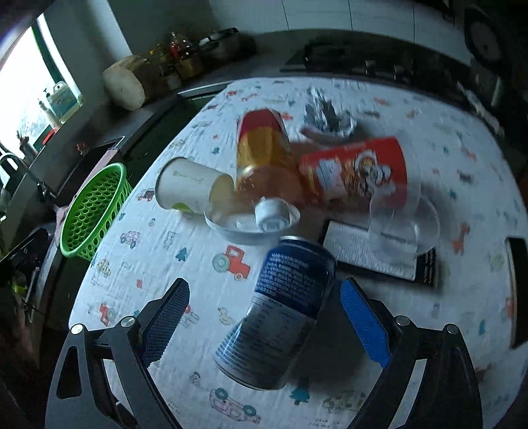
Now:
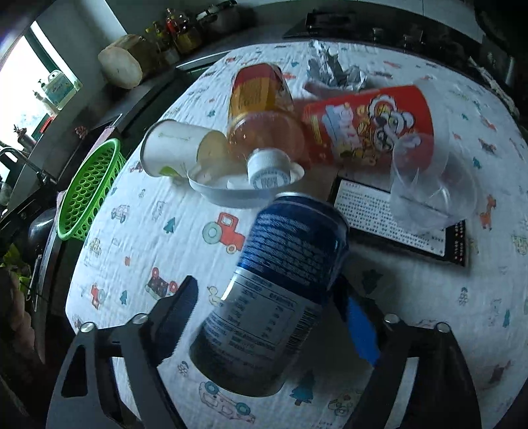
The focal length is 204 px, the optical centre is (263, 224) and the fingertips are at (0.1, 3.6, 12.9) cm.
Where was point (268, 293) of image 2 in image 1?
[279, 311]
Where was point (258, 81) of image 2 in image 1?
[263, 133]
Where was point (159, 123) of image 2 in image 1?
[172, 160]
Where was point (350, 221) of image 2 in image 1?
[336, 255]
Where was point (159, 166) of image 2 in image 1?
[173, 202]
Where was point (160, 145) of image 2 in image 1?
[175, 183]
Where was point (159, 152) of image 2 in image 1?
[173, 190]
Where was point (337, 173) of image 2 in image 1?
[327, 214]
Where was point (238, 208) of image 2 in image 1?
[247, 245]
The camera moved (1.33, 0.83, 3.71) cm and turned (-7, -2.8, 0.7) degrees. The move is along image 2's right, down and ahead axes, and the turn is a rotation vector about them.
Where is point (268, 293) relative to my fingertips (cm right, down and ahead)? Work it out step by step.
Same point in image 1: (279, 311)
Lens distortion: small
With the camera's turn undone = (279, 311) rotated by (7, 2.8, -0.7) degrees = (289, 283)
Parallax in x = 289 - 268 = 21 px
Pixels from centre = 289 - 263 = 26 px
Depth = (focal length * move right - pixels from centre * move ahead) / parallax = (204 * 1.33 - 26 * 3.71) / 21 = (271.32 - 96.46) / 21 = 174.86 / 21 = 8.3 cm
Right of the camera = (x - centre x) * depth / focal length = (268 - 263) * 8.3 / 204 = 0.2 cm
Down from the camera = (y - centre y) * depth / focal length = (293 - 224) * 8.3 / 204 = 2.8 cm
Offset = (right, down, depth) - fingertips = (0.2, 2.8, 8.3) - (0.1, 3.6, 12.9) = (0.1, -0.8, -4.6) cm
Between the fingers? no
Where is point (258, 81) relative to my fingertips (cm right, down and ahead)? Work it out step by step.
Same point in image 1: (263, 133)
Lens distortion: too large to triangulate
Estimated depth: about 16.1 cm
Right of the camera: about -0.4 cm
Down from the camera: about -13.8 cm
Offset = (right, down, depth) - fingertips = (-0.4, -13.8, 16.1) - (0.1, 3.6, 12.9) = (-0.5, -17.4, 3.2) cm
Between the fingers? no
